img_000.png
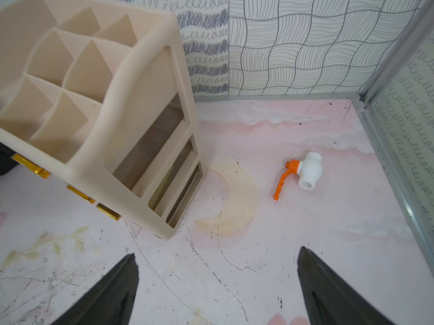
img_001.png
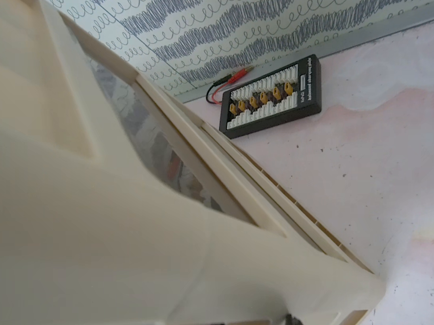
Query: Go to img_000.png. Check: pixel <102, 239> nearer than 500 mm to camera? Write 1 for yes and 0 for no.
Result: 1
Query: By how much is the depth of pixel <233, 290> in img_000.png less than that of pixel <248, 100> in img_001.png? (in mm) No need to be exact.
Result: 61 mm
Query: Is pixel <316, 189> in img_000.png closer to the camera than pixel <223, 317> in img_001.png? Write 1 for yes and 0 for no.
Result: 0
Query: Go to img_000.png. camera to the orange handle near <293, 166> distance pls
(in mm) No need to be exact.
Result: Approximately 375 mm
